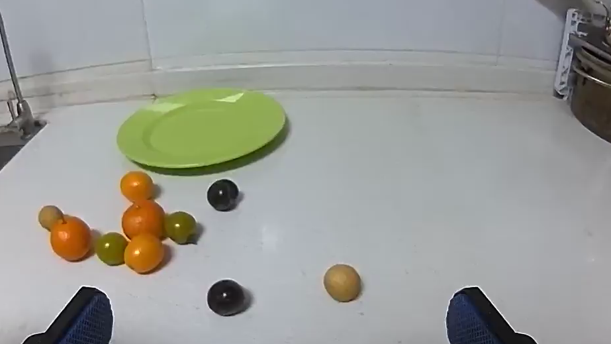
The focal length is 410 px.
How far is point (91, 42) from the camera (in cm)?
61.6
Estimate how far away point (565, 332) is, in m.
0.23
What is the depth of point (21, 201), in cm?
41.1
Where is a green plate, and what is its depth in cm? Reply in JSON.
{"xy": [198, 126], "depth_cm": 53.1}
